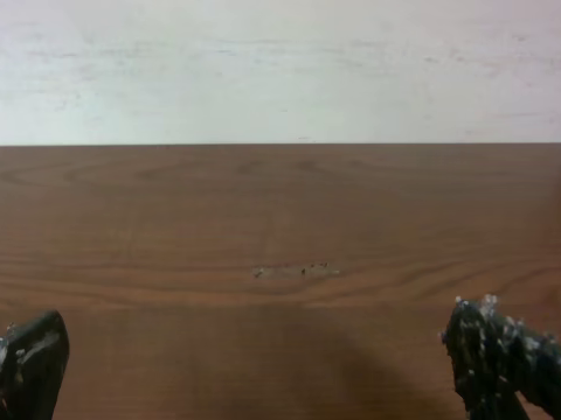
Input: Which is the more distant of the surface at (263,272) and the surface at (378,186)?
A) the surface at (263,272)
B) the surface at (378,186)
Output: B
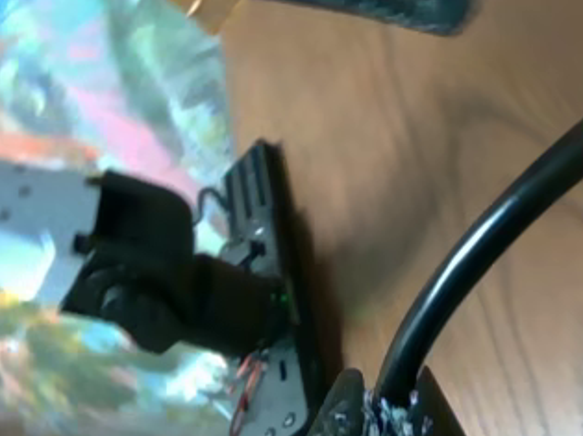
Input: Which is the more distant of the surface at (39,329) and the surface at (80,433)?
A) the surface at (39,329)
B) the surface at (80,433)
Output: B
